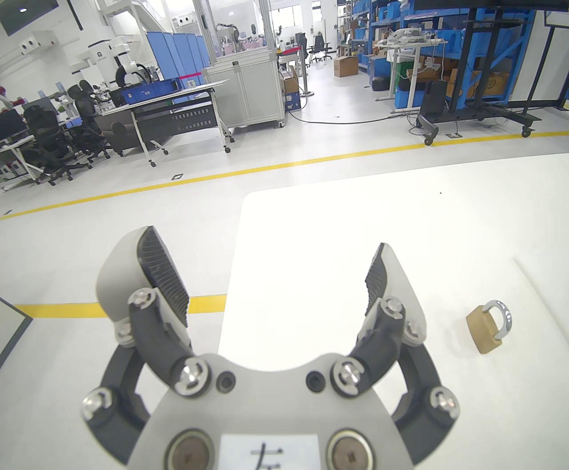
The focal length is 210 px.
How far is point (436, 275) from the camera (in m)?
0.29
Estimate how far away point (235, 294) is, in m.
0.33
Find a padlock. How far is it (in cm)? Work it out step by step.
Pixel: (488, 328)
Opposite edges: (481, 305), (500, 344)
Apparent span = sqrt((500 - 481)**2 + (344 - 305)**2) = 43 px
True span ~ 4.3 cm
Distance = focal length * true span / apparent span = 210 * 4.3 / 43 = 21.0 cm
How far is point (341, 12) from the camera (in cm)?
520.8
